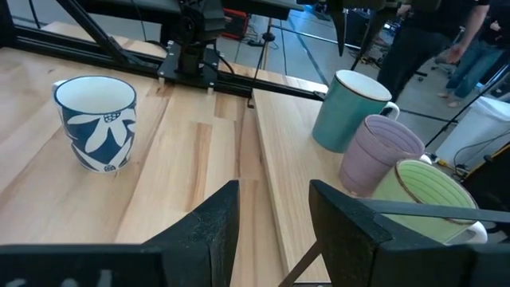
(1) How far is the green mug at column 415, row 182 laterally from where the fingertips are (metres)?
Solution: For the green mug at column 415, row 182: 0.173 metres to the right.
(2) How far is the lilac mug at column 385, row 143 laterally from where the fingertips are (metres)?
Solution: For the lilac mug at column 385, row 143: 0.152 metres to the right.
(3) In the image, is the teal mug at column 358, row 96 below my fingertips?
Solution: No.
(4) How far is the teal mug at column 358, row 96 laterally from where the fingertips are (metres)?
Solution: For the teal mug at column 358, row 96: 0.146 metres to the right.
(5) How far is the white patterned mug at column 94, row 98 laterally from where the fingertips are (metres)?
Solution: For the white patterned mug at column 94, row 98: 0.219 metres to the left.
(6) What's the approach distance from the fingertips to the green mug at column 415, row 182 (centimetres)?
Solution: That'd be 16.2 centimetres.
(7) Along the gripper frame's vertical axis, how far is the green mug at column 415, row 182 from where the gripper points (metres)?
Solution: The TCP, moving up or down in the gripper frame to center on the green mug at column 415, row 182, needs to go 0.087 metres down.
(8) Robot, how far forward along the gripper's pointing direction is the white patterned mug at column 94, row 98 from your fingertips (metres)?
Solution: The white patterned mug at column 94, row 98 is 0.239 metres ahead.
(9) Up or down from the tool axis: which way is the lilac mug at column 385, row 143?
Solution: In the end effector's frame, the vertical direction toward the lilac mug at column 385, row 143 is down.
